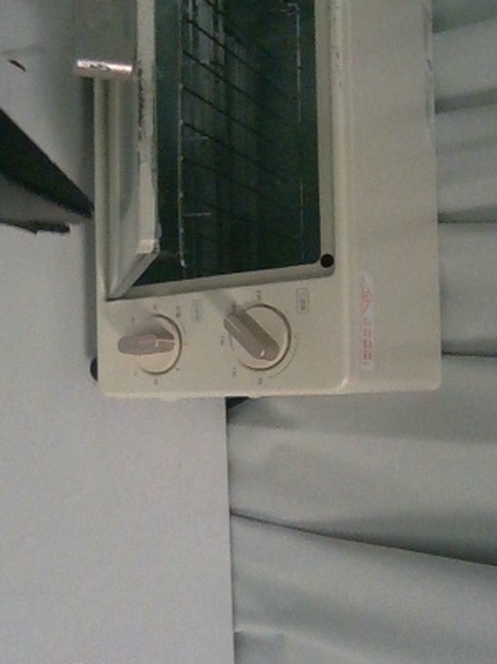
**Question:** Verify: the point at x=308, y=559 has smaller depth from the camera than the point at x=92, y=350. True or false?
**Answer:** false

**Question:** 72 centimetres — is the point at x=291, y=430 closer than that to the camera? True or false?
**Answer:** true

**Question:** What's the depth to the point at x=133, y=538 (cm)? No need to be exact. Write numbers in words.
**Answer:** fifty-one centimetres

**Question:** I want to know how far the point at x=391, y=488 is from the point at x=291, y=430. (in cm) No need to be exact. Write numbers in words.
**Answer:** ten centimetres

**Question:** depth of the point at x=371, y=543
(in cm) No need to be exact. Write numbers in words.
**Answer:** fifty-four centimetres

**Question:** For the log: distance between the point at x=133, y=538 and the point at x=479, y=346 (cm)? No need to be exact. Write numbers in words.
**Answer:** thirty centimetres

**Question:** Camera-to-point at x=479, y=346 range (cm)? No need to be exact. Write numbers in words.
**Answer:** fifty-one centimetres

